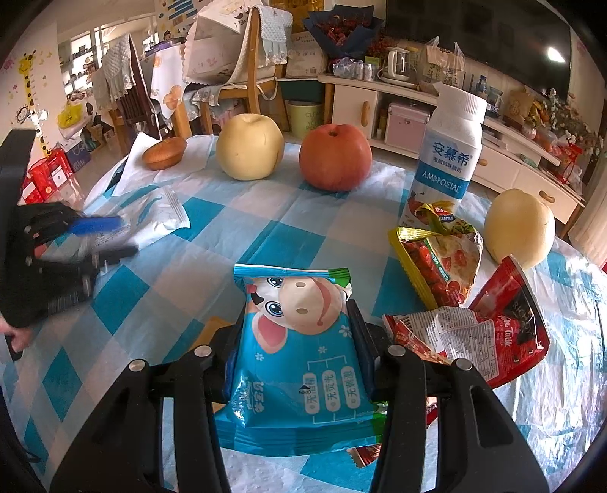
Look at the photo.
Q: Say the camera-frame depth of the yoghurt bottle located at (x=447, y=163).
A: About 0.142 m
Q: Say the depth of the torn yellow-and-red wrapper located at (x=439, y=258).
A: About 0.143 m
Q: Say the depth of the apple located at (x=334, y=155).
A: About 0.206 m
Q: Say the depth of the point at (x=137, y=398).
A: About 0.045 m
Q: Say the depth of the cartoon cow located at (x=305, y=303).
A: About 0.108 m
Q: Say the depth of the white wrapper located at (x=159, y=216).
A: About 0.197 m
